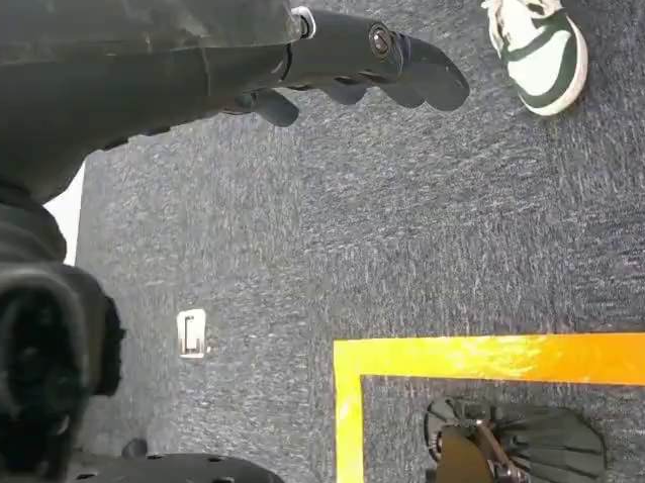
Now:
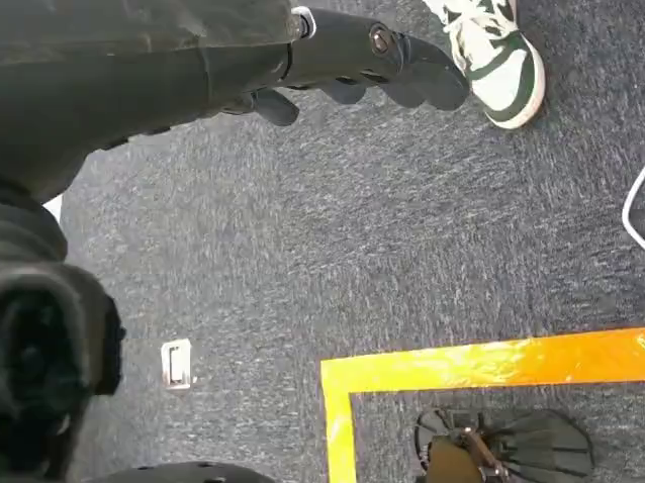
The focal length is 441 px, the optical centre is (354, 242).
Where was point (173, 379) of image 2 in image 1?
[187, 347]
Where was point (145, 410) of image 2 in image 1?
[159, 375]
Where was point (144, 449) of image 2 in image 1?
[157, 412]
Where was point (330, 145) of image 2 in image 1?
[353, 122]
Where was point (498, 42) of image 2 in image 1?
[541, 22]
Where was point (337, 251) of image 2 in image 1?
[355, 231]
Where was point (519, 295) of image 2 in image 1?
[541, 289]
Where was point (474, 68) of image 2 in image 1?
[512, 48]
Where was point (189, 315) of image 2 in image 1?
[205, 286]
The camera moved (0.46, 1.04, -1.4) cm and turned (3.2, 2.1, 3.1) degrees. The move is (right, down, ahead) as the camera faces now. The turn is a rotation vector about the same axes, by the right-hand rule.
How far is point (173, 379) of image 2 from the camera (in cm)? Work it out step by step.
Same point in image 1: (187, 347)
Lens distortion: small
Without the rotation = (187, 347) rotated by (-3.2, -2.1, -3.1) degrees = (172, 385)
Parallax in y = 385 - 379 = 6 px, too small to triangulate
Depth ≈ 111.4 cm
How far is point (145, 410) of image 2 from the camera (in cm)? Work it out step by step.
Same point in image 1: (159, 375)
Lens distortion: small
Without the rotation = (159, 375) rotated by (-3.2, -2.1, -3.1) degrees = (144, 416)
Parallax in y = 416 - 410 = 6 px, too small to triangulate
Depth ≈ 118.8 cm
